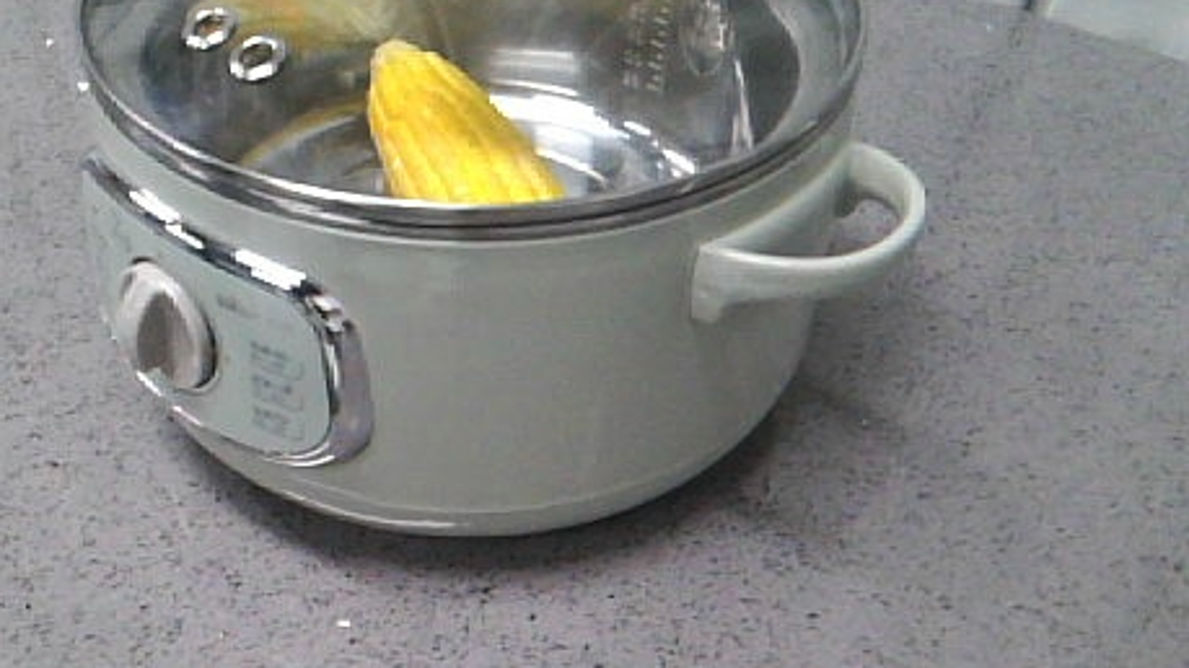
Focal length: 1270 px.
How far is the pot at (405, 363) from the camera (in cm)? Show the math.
True span ≈ 24.1 cm
Edge pixels: (86, 208), (923, 208)
Span in pixels = 923 - 86 = 837 px
Distance from the camera = focal length × true span / span in pixels = 1270 × 24.1 / 837 = 36.6 cm
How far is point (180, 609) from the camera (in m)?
0.407
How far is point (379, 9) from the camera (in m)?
0.487
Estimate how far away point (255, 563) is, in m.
0.420
